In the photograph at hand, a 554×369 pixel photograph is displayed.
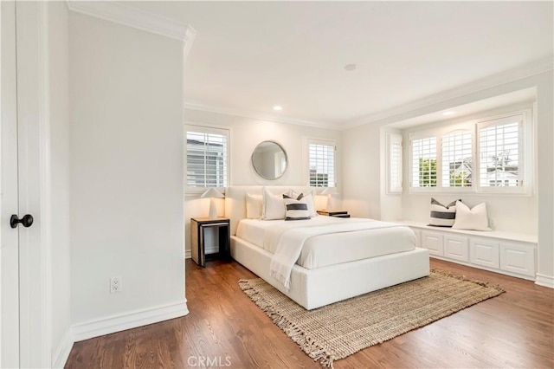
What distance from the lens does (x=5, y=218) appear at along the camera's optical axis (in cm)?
119

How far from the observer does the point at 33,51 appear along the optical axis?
53.9 inches

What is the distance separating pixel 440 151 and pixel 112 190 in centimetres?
500

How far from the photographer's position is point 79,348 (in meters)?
1.80

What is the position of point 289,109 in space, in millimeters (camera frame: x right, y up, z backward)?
(224, 1338, -4613)

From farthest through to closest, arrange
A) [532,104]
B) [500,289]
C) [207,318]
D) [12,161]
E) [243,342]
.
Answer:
[532,104] → [500,289] → [207,318] → [243,342] → [12,161]

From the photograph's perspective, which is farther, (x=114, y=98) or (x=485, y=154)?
(x=485, y=154)

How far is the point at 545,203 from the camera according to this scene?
292 cm

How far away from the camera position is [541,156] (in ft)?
9.65

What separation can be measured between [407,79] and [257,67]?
76.6 inches

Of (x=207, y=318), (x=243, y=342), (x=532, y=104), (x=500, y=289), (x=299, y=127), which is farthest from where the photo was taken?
(x=299, y=127)

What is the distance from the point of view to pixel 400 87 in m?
3.64

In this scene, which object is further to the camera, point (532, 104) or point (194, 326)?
point (532, 104)

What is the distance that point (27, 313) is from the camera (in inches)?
51.7

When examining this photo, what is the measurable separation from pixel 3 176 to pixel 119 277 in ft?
3.73

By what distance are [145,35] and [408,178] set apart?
4.90 meters

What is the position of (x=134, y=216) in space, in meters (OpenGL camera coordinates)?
(-1.15, -0.25, -2.08)

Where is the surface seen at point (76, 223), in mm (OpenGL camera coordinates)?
(-1461, -281, -1883)

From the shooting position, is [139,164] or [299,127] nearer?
[139,164]

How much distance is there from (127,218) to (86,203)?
30 cm

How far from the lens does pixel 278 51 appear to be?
2.65 metres

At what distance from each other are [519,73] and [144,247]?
4.50m

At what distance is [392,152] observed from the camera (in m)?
5.07
